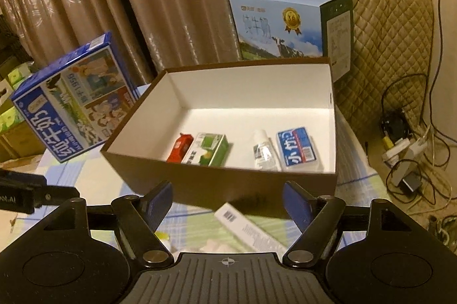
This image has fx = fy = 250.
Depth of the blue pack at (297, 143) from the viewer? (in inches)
about 15.3in

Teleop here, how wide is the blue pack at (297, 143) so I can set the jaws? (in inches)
about 2.0in

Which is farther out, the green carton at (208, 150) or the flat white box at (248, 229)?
the green carton

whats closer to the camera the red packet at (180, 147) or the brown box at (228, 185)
the brown box

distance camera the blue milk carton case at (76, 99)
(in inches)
about 18.6in

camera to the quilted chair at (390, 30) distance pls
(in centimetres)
about 57.2cm

